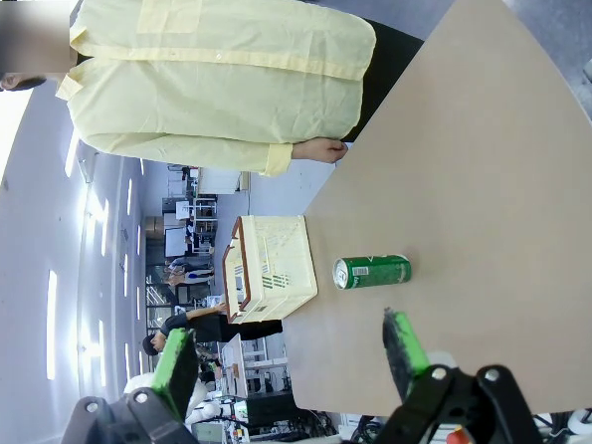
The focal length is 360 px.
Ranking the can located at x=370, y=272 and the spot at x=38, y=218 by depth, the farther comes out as the spot at x=38, y=218.
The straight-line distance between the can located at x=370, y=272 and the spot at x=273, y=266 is 0.46 m.
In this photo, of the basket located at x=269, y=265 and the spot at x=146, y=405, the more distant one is the basket located at x=269, y=265.
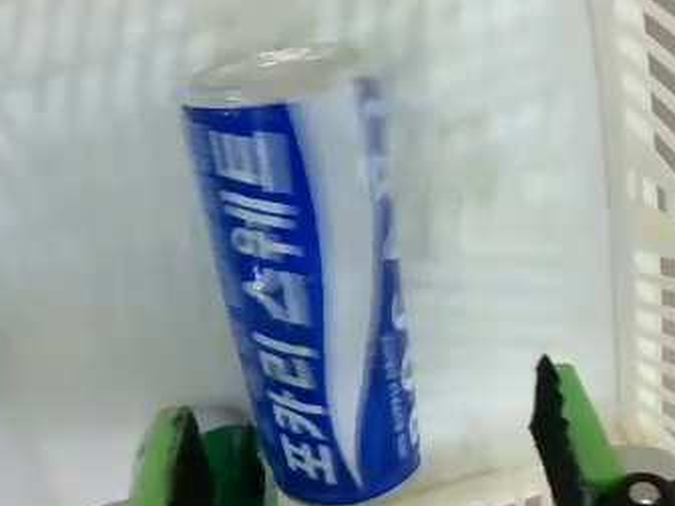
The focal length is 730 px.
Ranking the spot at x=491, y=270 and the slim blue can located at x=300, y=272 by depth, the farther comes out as the spot at x=491, y=270.
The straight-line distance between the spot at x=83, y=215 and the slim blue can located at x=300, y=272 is 0.09 m.
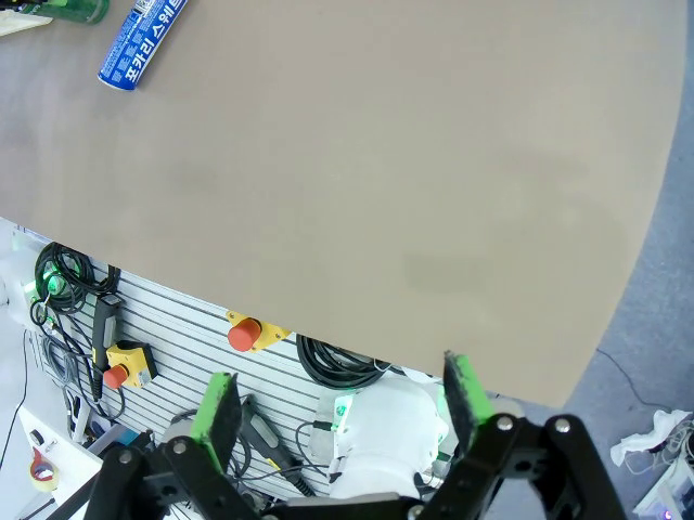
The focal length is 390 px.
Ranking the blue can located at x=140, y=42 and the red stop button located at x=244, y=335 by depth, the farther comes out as the red stop button.
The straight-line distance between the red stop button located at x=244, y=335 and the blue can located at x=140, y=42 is 0.38 m.
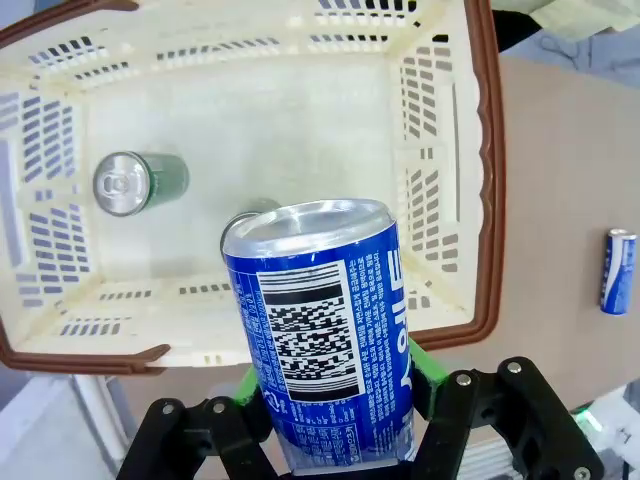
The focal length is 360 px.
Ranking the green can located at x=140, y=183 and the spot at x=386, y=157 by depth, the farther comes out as the spot at x=386, y=157.
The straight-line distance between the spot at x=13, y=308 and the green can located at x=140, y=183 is 0.16 m.
